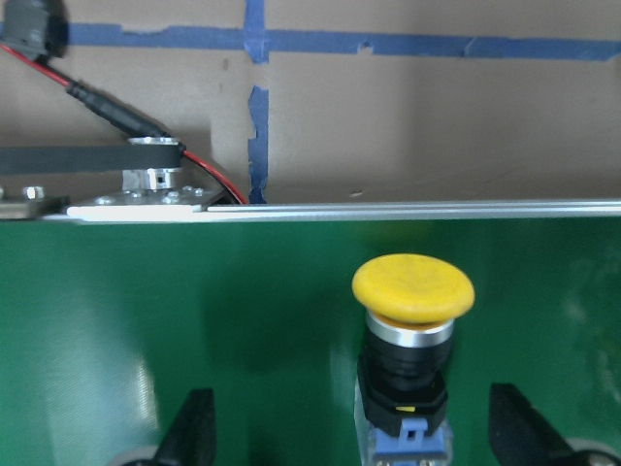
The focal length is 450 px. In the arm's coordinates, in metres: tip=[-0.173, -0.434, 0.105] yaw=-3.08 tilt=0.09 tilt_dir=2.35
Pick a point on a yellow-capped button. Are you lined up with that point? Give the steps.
Yellow-capped button: at (408, 288)
Going straight down, the gripper lands at: (341, 369)
Error right in the picture: about 0.020 m
Error up in the picture: about 0.041 m
Picture right, in the arm's axes = (cos(yaw), sin(yaw)) = (cos(-3.08), sin(-3.08)) = (-0.998, -0.062)
Picture up, in the arm's axes = (-sin(yaw), cos(yaw)) = (0.062, -0.998)
Move = error right * picture right + error up * picture up = 0.020 * (-0.998, -0.062) + 0.041 * (0.062, -0.998) = (-0.017, -0.042) m
New position = tip + move = (-0.173, -0.434) + (-0.017, -0.042) = (-0.190, -0.476) m
Distance to move = sqrt((-0.017)^2 + (-0.042)^2) = 0.045 m
Lined up (within 0.02 m)? 0.045 >= 0.02, so no
